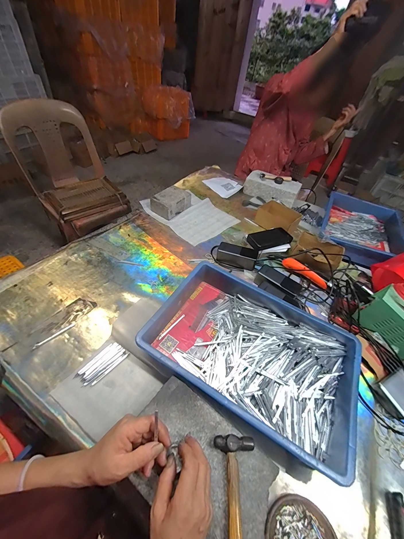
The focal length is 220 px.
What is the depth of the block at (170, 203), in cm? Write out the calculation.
Edges: (153, 212), (187, 190)
True size: about 16.8 cm
Apparent size = sqrt((187 - 153)^2 + (212 - 190)^2) = 40 px
Distance = focal length * true size / apparent size = 220 * 16.8 / 40 = 92.4 cm
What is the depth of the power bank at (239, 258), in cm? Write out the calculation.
Edges: (216, 251), (256, 261)
True size: about 13.6 cm
Apparent size = sqrt((256 - 216)^2 + (261 - 251)^2) = 41 px
Distance = focal length * true size / apparent size = 220 * 13.6 / 41 = 73.0 cm
